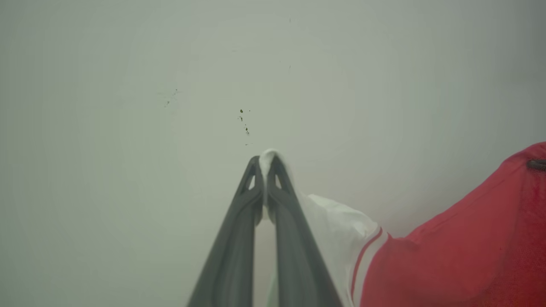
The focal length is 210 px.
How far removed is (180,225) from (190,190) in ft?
0.207

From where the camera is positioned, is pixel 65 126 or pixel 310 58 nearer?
pixel 65 126

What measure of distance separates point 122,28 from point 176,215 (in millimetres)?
333

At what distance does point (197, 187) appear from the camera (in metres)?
0.375

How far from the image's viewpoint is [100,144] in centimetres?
33.1

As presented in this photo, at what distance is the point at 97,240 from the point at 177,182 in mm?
150

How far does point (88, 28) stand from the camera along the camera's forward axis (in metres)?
0.329

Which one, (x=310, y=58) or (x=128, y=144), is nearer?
(x=128, y=144)

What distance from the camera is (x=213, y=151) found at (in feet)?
1.268

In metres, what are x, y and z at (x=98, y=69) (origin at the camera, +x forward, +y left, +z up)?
(0.332, 0.287, 0.126)

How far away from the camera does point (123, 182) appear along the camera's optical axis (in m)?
0.337

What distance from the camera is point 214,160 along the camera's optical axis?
1.273 ft

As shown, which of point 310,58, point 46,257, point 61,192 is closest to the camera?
point 46,257

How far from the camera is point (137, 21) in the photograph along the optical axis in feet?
1.131

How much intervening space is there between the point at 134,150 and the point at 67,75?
0.531 feet

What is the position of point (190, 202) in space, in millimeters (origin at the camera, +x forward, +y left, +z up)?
(371, 146, -102)

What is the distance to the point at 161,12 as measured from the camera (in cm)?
35.3

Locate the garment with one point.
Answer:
[461, 256]
